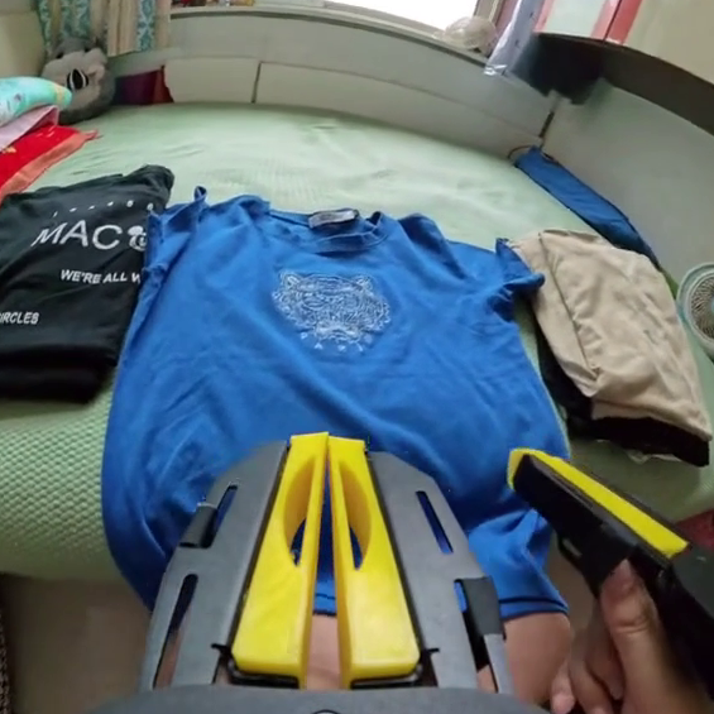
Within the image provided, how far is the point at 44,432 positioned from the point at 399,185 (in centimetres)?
92.7

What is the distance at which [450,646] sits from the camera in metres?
0.053

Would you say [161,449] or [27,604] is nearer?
[161,449]

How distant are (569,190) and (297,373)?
5.615 feet

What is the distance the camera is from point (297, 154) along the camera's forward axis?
3.109 feet

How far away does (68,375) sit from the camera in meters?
0.309

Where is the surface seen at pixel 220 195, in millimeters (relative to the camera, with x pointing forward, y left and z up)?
(652, 254, 329)

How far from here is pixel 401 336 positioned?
47.0 cm

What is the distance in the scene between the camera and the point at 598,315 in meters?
0.489

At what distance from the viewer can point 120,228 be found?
0.438m

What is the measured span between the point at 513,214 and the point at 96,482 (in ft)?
3.886

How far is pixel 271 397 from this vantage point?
36.1 cm

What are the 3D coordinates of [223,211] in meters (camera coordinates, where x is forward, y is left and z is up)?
(0.576, 0.219, 0.258)

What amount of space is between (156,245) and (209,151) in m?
0.643

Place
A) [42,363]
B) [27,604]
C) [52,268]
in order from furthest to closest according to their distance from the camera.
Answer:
1. [27,604]
2. [52,268]
3. [42,363]

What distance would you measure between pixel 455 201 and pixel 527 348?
22.04 inches

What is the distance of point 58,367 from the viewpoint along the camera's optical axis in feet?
1.006

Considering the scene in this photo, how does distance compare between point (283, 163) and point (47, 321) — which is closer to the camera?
point (47, 321)

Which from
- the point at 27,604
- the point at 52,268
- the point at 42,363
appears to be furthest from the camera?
the point at 27,604

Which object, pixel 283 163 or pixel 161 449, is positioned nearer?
pixel 161 449

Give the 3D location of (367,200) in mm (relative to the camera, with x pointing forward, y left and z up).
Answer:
(762, -25, 342)

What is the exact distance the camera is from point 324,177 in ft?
2.725

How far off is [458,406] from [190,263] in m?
0.398
